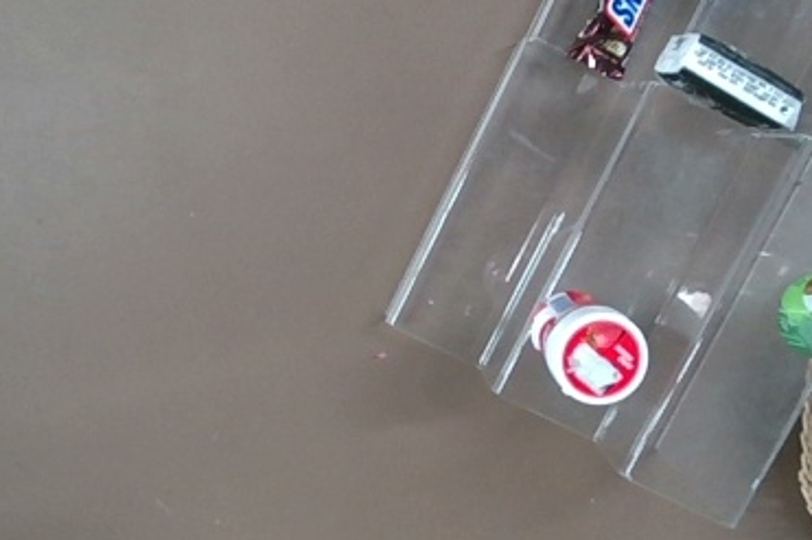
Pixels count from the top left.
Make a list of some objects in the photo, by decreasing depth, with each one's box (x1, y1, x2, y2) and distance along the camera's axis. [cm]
1. chocolate bar: [654, 33, 803, 129], 47.7 cm
2. white red bottle: [530, 291, 648, 404], 41.0 cm

